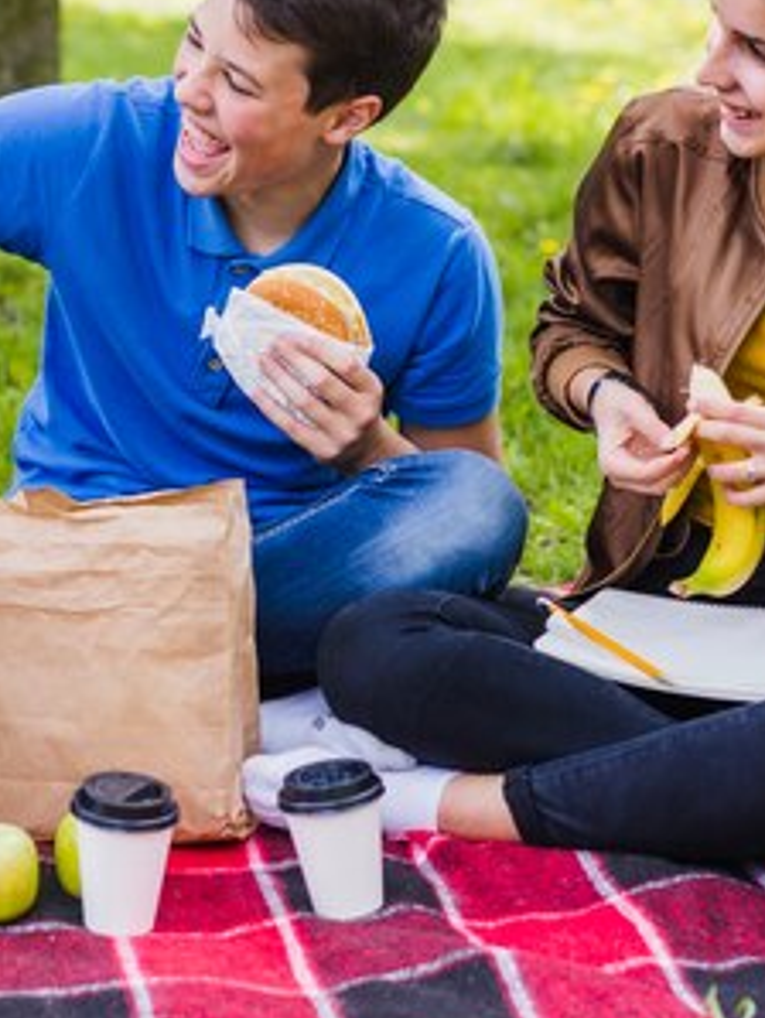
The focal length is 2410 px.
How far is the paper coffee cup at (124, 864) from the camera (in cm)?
276.6
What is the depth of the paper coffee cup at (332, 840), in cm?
283.8
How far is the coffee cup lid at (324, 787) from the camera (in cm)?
282.4
